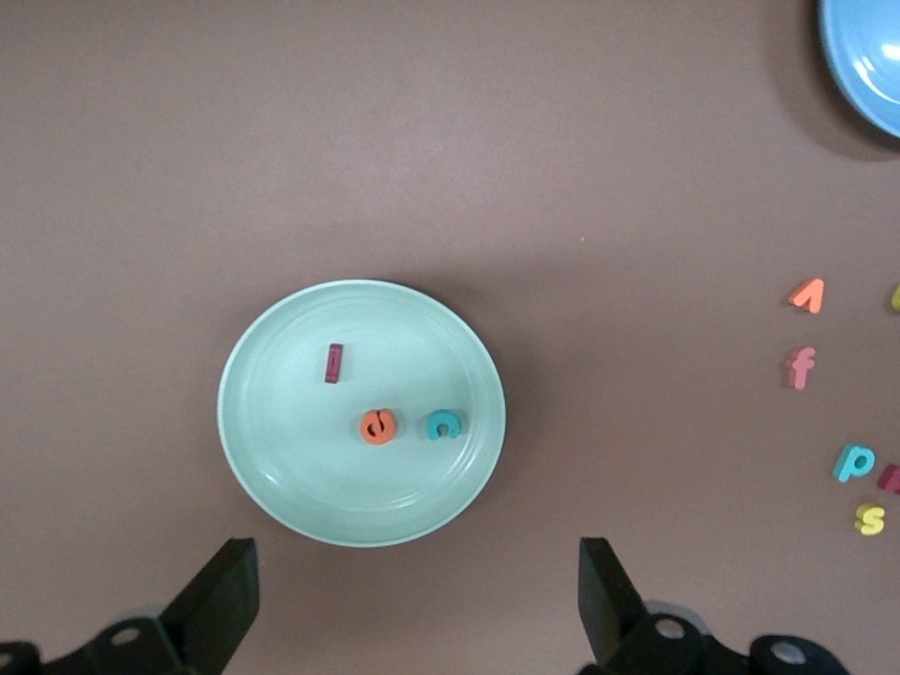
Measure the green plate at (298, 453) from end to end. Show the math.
Actual size ≈ 19.5 cm
Opposite edges: (218, 413), (504, 413)
Apparent size = 504 − 218 = 286 px
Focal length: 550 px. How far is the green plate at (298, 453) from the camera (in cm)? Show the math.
Distance = focal length × actual size ÷ apparent size = 550 × 19.5 ÷ 286 = 37.5 cm
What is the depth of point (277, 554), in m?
0.423
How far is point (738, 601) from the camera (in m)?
0.466
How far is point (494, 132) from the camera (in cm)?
36.4
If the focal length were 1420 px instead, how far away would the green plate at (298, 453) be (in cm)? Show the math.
Distance = focal length × actual size ÷ apparent size = 1420 × 19.5 ÷ 286 = 96.8 cm
